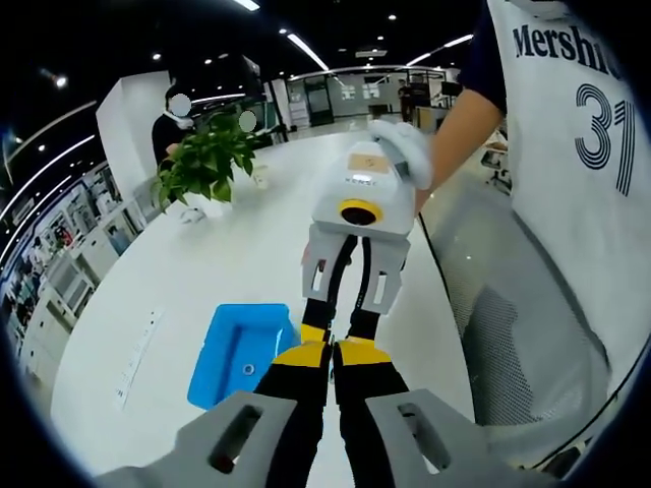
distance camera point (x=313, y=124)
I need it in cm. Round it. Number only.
562
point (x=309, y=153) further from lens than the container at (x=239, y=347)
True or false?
true
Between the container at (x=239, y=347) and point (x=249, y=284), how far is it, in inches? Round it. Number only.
6
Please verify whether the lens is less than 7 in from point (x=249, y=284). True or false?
false
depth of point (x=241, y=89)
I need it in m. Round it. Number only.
4.12
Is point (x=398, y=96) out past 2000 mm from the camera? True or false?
true
